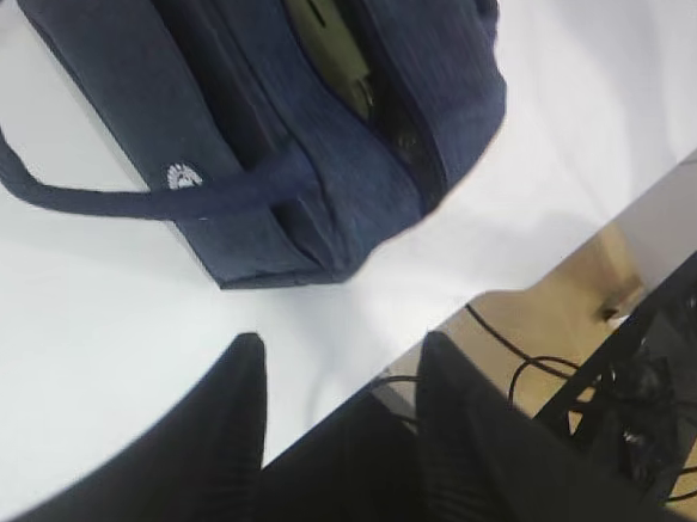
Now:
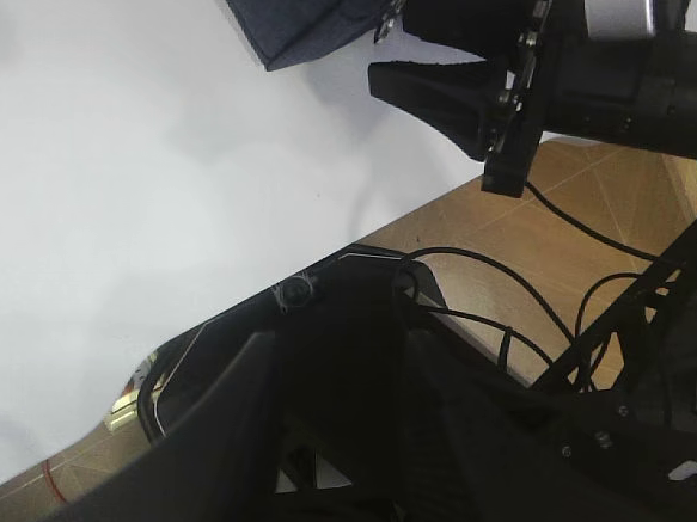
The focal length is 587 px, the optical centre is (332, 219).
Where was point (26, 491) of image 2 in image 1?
out of view
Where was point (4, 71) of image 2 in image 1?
out of view
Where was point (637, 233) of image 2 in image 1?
hidden
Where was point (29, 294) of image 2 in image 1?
out of view
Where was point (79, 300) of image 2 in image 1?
out of view
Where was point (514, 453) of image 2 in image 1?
on the gripper
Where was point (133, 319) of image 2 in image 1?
out of view
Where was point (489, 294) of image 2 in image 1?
hidden
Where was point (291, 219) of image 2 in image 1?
hidden
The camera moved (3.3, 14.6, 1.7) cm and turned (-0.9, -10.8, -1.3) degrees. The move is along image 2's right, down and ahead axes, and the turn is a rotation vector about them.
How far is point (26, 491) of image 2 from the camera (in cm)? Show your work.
Match in image 1: out of view, so can't triangulate
Depth by eye ~ 104.3 cm
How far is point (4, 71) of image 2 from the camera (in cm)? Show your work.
Match in image 1: out of view, so can't triangulate
Depth by eye ~ 31.0 cm
